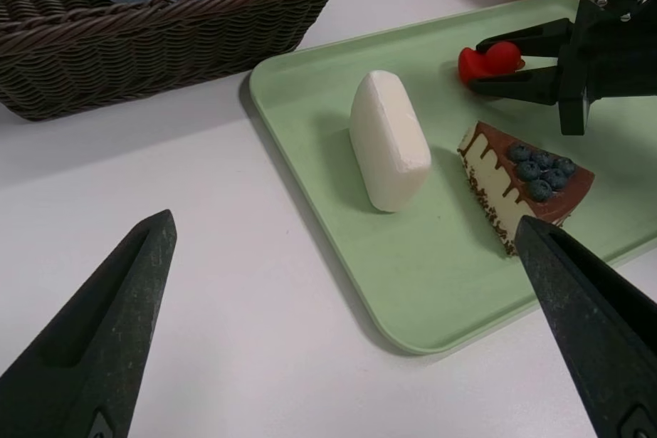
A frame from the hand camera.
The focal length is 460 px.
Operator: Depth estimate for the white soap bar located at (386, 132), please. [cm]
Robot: 29.7
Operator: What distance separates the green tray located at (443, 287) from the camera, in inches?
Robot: 12.3
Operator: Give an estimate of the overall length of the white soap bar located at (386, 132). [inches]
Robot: 3.6
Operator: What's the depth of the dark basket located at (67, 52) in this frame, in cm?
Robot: 27.4
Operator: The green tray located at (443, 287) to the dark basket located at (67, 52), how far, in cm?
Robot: 28.1
